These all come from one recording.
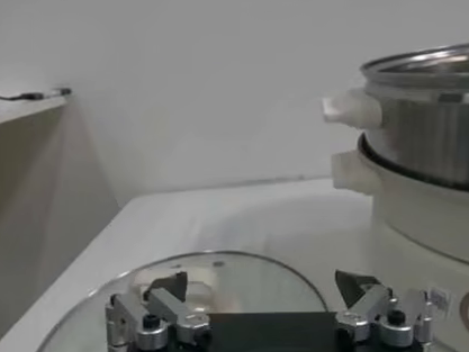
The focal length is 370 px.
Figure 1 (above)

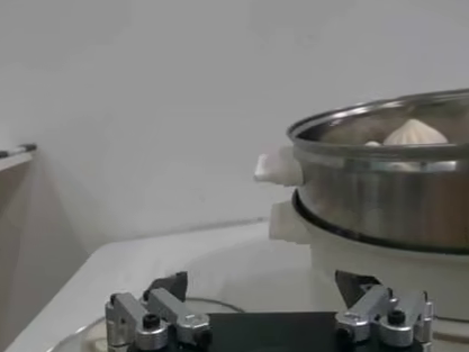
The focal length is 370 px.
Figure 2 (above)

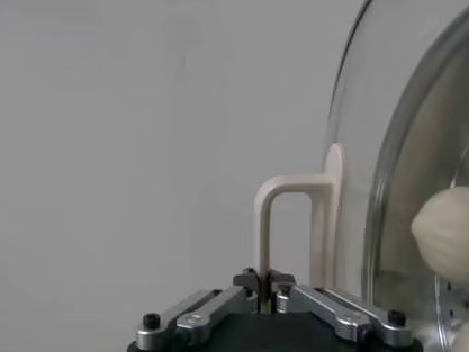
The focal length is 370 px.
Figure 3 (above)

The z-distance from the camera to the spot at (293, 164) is 22 inches.
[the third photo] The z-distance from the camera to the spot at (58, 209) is 22 inches.
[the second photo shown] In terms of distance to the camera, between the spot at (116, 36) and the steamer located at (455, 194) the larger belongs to the spot at (116, 36).
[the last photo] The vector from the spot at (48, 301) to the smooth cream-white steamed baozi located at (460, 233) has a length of 22 inches.
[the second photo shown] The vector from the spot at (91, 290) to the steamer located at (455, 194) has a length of 21 inches.
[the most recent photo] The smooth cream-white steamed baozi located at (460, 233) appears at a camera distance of 11 inches.
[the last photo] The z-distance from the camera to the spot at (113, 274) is 23 inches.
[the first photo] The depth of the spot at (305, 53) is 25 inches.
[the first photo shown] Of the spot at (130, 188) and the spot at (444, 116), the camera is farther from the spot at (130, 188).
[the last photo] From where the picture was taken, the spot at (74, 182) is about 22 inches away.
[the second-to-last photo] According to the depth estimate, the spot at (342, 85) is 26 inches from the camera.
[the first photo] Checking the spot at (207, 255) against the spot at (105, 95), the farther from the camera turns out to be the spot at (105, 95).
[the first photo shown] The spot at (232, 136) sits 28 inches from the camera.
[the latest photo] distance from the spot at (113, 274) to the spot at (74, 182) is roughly 6 inches
